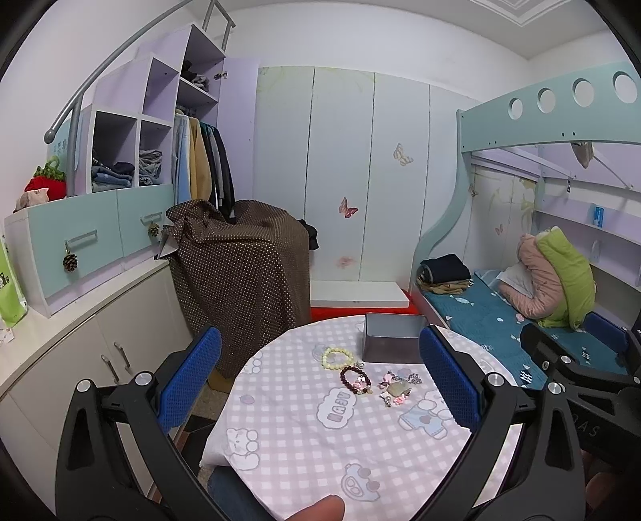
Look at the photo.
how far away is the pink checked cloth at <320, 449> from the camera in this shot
I'd estimate 0.27 meters.
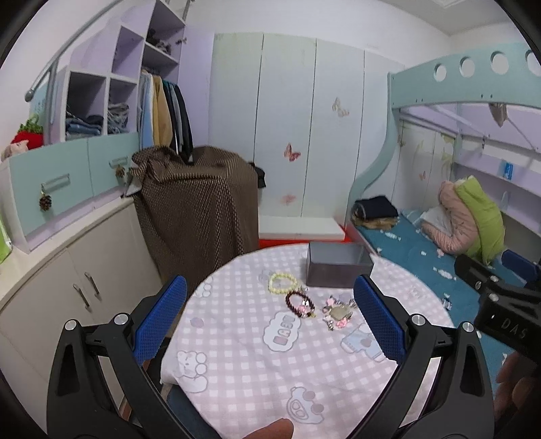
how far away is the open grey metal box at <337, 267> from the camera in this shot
I'd estimate 0.40 meters.
